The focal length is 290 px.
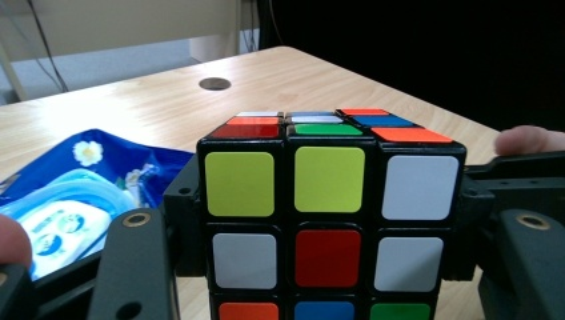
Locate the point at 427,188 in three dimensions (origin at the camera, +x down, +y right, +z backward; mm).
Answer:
(7, 34, -67)

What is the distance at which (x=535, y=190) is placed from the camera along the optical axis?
11.3 centimetres

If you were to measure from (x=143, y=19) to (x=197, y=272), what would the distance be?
5.371ft

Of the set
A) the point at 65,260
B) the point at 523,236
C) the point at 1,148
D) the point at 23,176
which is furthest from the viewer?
the point at 1,148

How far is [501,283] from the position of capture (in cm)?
6.6

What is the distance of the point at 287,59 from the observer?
0.575 meters

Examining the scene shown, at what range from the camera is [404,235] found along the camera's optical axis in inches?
2.75

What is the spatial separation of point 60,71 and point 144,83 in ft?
4.634

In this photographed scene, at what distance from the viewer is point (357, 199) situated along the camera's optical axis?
0.068m

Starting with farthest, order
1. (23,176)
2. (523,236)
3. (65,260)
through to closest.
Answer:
1. (23,176)
2. (65,260)
3. (523,236)

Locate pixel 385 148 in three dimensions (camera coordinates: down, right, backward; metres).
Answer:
(-0.003, 0.023, -0.065)

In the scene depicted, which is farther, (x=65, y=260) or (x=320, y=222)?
(x=65, y=260)

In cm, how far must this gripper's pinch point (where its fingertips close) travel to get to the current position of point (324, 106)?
33.5

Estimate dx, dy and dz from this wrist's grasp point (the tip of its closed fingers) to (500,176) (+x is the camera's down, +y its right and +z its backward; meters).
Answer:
(0.001, 0.094, -0.023)

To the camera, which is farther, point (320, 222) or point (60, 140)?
point (60, 140)

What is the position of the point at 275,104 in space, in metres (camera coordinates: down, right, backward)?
(-0.080, -0.010, -0.420)

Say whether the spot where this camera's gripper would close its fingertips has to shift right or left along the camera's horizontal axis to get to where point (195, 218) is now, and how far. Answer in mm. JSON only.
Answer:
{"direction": "left", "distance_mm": 32}

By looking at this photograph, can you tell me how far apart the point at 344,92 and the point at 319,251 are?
437 millimetres

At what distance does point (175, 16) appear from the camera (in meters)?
1.507

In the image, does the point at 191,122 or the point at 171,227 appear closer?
the point at 171,227

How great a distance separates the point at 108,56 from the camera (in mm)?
1573

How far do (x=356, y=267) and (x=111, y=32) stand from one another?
5.286 ft

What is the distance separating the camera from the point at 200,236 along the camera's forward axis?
0.247 feet

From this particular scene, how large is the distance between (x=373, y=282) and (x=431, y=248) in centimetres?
1.6

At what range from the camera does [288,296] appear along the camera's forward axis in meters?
0.076

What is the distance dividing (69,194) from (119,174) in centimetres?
3.6

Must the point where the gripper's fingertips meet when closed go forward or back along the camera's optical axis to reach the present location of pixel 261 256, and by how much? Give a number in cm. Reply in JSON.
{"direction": "back", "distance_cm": 4.0}
